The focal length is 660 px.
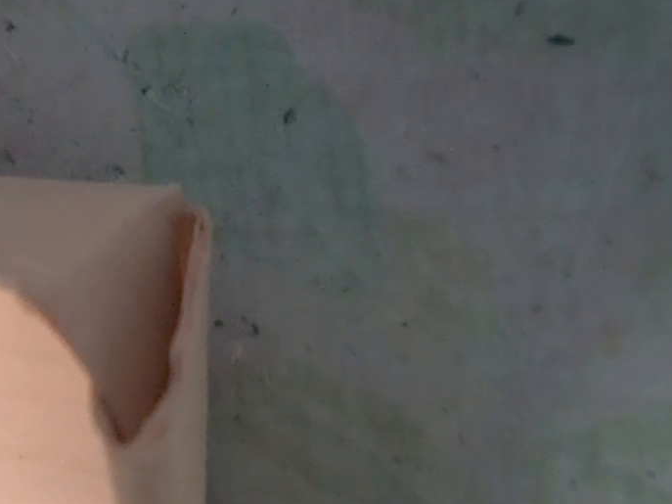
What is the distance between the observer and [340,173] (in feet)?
0.350

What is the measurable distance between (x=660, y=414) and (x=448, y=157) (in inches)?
1.80

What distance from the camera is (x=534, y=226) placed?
10.6 centimetres

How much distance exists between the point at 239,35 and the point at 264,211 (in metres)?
0.026

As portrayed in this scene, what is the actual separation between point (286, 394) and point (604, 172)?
5.6 centimetres

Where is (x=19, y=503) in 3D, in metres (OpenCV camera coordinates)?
(-0.059, 0.045, 0.114)

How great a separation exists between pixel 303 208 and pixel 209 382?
0.032 meters

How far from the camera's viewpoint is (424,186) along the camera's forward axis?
0.349 feet

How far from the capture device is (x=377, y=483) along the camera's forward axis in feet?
0.375

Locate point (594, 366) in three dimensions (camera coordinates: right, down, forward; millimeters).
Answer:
(36, 16, 109)

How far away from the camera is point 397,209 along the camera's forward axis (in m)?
0.107

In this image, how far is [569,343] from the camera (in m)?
0.109

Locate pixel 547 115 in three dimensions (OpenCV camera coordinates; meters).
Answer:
(0.028, -0.018, 0.104)

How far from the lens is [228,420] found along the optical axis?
0.114 m

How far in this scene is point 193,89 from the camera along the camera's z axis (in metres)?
0.106

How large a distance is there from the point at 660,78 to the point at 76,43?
8.6 cm

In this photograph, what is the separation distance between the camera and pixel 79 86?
10.7cm

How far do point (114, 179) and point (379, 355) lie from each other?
0.052 metres
